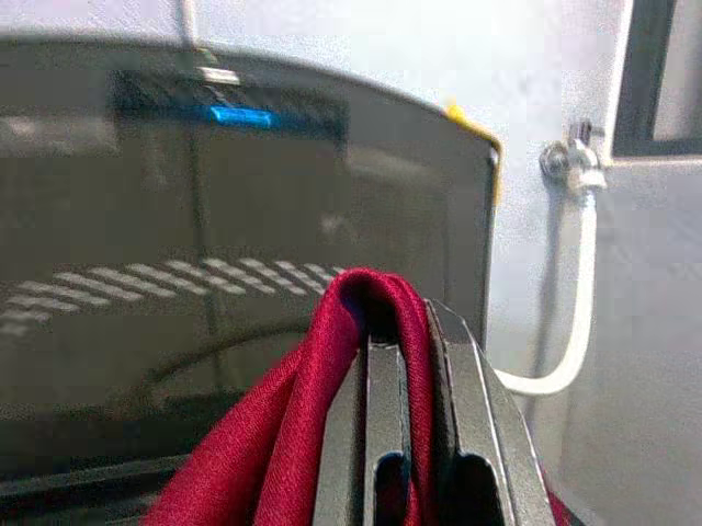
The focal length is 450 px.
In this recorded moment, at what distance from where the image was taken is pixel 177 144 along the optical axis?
0.290 metres

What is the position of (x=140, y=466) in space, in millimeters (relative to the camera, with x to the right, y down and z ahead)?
(-149, 143, 310)

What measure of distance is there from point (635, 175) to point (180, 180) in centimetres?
63.4

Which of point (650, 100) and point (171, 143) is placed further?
point (650, 100)

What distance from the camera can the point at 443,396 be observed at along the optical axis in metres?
0.073

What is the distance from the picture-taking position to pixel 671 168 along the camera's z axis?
59.9 centimetres

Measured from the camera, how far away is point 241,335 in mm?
337

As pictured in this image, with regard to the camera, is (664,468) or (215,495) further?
(664,468)

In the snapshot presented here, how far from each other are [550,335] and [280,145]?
57.2cm

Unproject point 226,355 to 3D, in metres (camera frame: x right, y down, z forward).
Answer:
(-0.096, 0.071, 0.336)

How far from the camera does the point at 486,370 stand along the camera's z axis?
0.077 metres

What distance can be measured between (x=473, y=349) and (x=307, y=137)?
0.262m

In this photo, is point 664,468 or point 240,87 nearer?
point 240,87

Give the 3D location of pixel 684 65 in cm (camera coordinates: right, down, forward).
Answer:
(46.3, -27.6, 62.4)

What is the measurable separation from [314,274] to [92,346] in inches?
6.23

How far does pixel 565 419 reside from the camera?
2.428 feet

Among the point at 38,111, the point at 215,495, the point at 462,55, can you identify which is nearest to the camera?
the point at 215,495

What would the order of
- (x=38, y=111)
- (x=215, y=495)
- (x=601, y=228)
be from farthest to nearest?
1. (x=601, y=228)
2. (x=38, y=111)
3. (x=215, y=495)

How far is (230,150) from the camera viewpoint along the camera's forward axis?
301 millimetres

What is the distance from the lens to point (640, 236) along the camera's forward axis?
63.2 cm

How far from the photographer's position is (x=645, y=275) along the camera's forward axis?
2.034ft

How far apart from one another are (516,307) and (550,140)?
24.9 centimetres

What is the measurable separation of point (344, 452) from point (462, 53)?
604 millimetres
